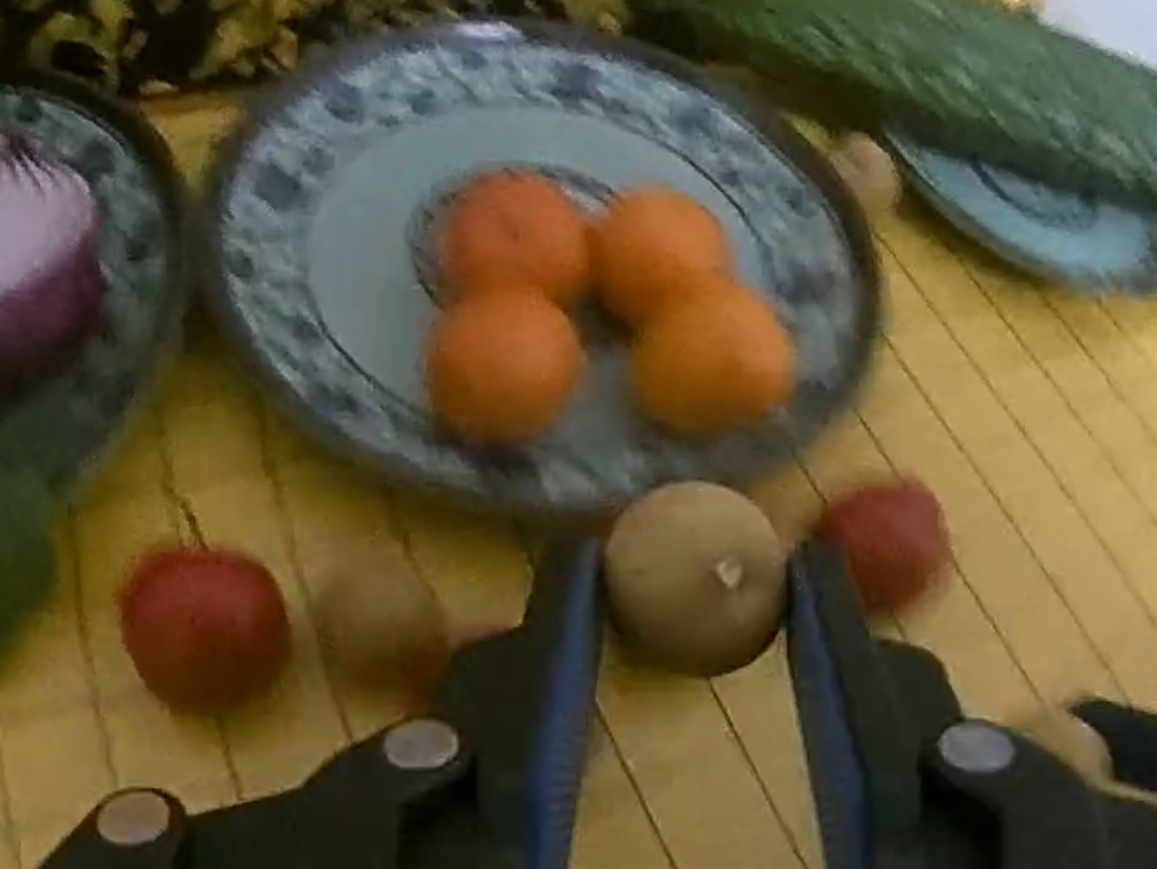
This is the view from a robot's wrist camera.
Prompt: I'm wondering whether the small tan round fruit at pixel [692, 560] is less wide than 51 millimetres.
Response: yes

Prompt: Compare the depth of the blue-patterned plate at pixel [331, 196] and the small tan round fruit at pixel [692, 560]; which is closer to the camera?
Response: the small tan round fruit

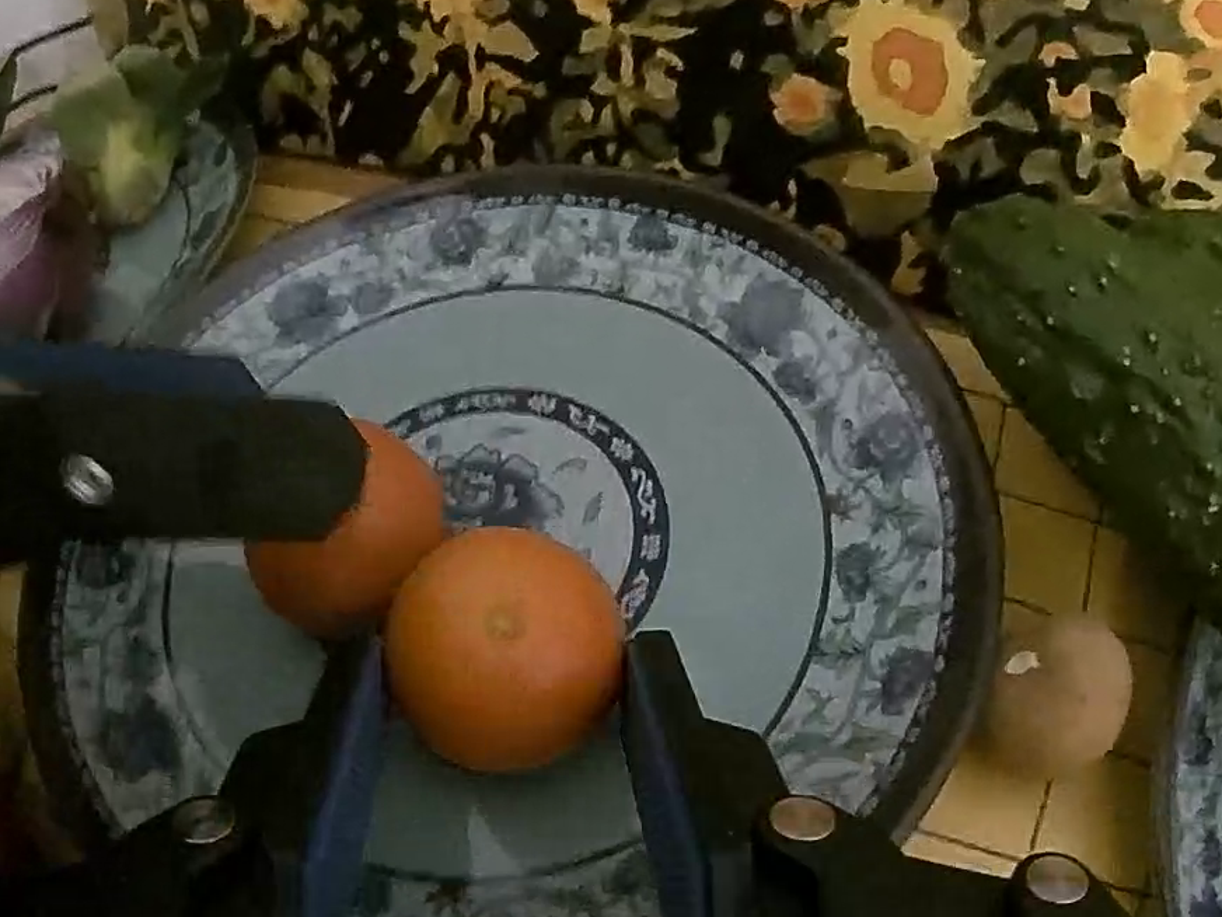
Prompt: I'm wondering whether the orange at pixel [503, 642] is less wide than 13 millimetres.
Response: no

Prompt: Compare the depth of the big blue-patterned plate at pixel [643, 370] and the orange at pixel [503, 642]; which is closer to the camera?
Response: the orange

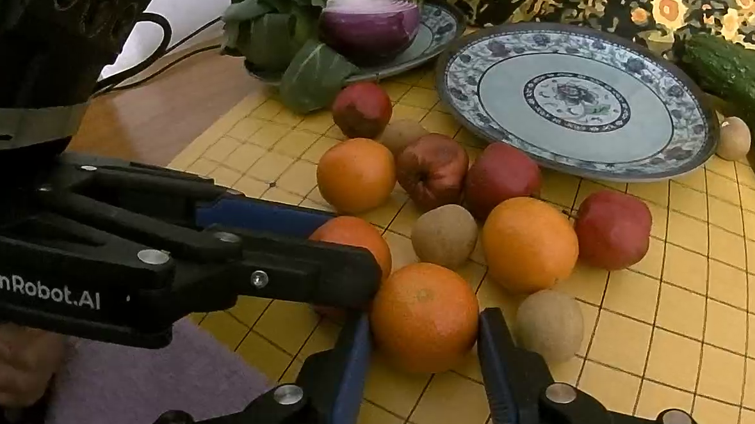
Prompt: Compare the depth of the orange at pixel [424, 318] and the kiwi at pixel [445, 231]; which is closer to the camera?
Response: the orange

